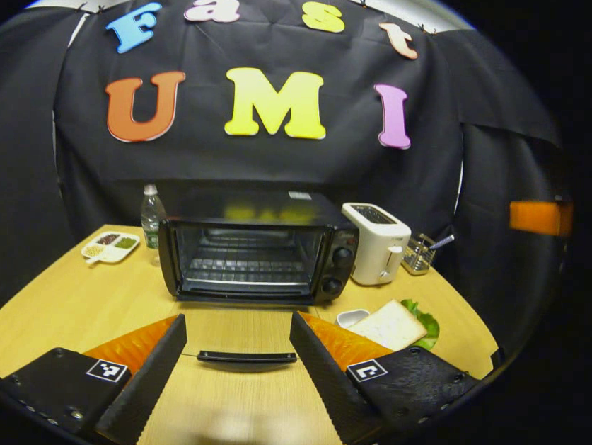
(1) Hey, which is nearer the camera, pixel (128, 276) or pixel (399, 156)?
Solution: pixel (128, 276)
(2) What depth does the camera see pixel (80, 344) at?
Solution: around 185 mm
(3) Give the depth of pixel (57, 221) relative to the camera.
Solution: around 469 mm
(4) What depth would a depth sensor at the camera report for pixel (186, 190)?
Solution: around 649 mm
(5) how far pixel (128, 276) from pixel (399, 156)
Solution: around 968 mm
